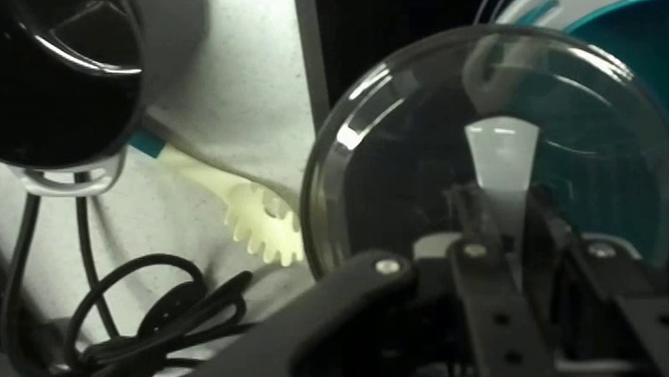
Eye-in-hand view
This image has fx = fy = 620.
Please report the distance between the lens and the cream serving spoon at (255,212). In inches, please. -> About 13.9 inches from the camera.
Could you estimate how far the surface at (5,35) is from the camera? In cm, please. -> 30.5 centimetres, roughly.
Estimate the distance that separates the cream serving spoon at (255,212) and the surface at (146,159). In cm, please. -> Best guess: 6.8 centimetres.
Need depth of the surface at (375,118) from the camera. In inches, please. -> That's 6.5 inches.
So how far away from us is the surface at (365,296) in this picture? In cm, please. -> Depth: 11.1 centimetres.
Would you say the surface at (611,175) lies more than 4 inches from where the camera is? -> Yes
